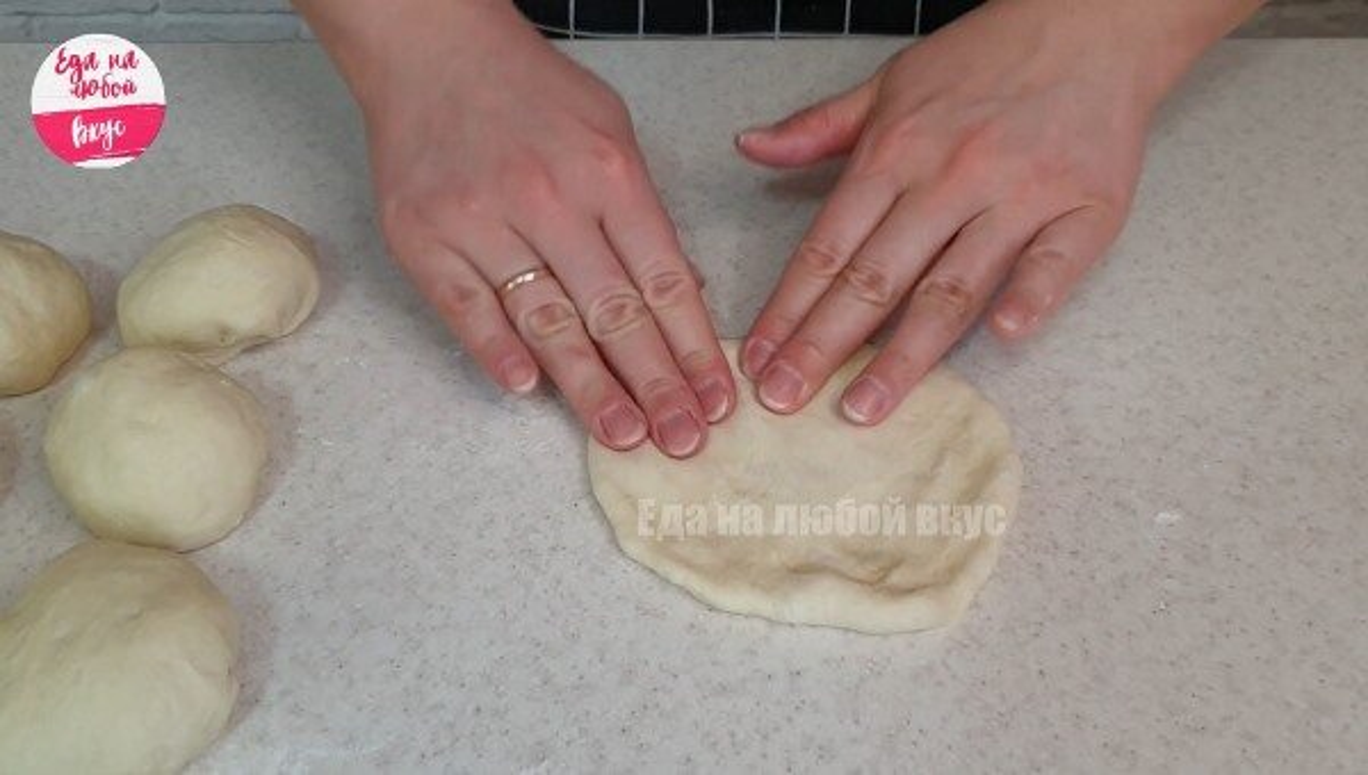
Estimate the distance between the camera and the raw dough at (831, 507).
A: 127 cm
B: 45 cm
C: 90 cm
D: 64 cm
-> D: 64 cm
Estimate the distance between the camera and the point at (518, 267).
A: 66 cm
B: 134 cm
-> A: 66 cm
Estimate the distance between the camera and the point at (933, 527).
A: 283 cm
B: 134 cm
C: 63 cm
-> C: 63 cm
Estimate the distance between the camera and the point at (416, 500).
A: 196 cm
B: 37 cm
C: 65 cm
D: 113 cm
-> C: 65 cm
